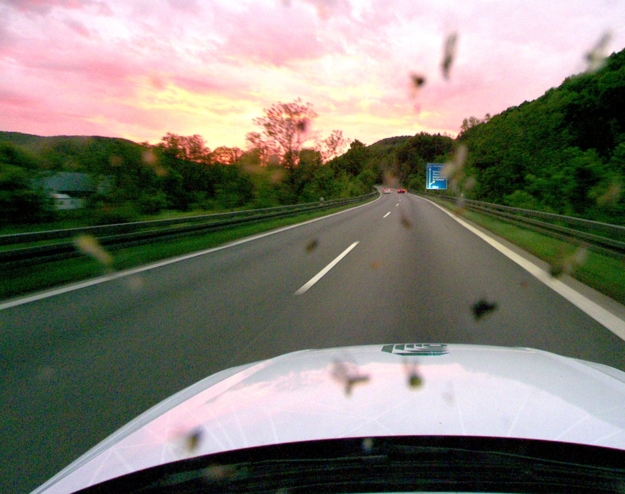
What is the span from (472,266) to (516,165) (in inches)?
1506

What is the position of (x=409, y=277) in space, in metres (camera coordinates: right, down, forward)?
(1.77, 0.56, 7.22)

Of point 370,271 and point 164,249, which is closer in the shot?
point 370,271

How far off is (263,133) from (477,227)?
36.9 metres

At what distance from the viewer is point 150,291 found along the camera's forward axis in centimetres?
749

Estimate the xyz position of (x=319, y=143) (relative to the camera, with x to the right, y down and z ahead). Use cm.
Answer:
(97, -1230, 4871)

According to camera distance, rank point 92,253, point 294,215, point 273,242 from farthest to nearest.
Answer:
point 294,215 → point 273,242 → point 92,253

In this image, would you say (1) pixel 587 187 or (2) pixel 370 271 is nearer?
(2) pixel 370 271

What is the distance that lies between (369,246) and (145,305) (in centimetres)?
642

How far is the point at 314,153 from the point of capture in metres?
50.4

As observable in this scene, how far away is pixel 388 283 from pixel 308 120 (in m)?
46.7

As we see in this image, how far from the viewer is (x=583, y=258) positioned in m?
6.29

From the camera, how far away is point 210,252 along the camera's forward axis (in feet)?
40.4

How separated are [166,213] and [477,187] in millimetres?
45100

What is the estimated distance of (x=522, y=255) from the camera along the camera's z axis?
859cm

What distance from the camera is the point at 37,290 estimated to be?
8226mm

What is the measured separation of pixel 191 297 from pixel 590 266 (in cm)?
636

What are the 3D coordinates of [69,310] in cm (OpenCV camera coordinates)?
(-317, 78, 659)

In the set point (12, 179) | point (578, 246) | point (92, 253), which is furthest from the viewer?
point (12, 179)

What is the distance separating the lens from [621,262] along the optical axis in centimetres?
546

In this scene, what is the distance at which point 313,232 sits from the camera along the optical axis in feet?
54.8

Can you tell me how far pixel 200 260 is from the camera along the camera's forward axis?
1102 cm

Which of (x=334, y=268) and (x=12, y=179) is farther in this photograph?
(x=12, y=179)
